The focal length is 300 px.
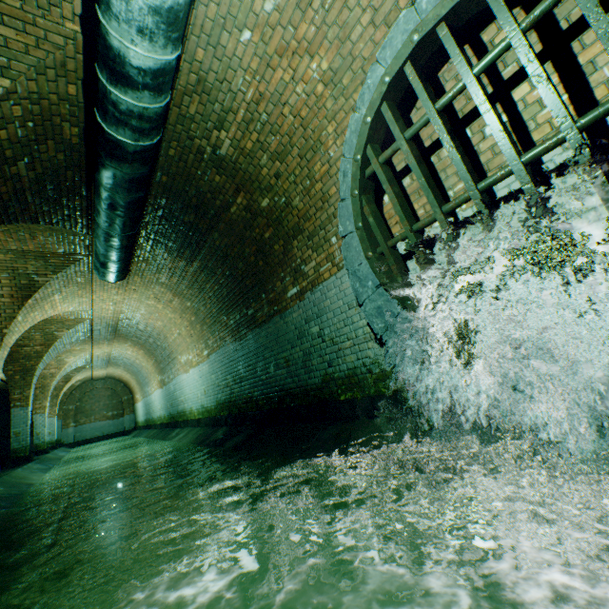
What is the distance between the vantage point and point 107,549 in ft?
8.72

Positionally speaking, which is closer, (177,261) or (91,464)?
(177,261)

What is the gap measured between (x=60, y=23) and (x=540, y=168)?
15.0ft

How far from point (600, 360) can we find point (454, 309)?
103cm

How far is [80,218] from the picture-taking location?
569cm

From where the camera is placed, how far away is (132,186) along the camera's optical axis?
394 cm

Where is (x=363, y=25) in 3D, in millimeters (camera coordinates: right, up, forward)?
(557, 2657, 2896)

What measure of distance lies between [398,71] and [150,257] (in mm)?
6821

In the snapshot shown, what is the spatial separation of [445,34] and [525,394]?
261 centimetres

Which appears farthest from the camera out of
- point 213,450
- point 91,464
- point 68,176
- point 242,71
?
point 91,464

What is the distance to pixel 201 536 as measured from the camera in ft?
8.24

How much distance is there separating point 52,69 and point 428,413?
17.5 feet

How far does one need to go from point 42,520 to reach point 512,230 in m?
5.81

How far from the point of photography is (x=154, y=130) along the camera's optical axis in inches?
130

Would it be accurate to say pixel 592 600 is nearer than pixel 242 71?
Yes

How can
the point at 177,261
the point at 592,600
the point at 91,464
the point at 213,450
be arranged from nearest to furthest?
1. the point at 592,600
2. the point at 213,450
3. the point at 177,261
4. the point at 91,464

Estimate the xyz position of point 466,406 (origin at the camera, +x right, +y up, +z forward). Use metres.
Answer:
(1.43, -0.90, 2.68)

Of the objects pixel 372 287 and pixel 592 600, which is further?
pixel 372 287

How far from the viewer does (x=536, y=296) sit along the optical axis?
2.23 metres

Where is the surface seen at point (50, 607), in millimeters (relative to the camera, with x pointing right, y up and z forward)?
(-1605, -1919, 1928)

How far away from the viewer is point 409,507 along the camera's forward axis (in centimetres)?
191

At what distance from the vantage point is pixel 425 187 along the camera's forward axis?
8.38ft

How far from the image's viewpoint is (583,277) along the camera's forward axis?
6.44 feet
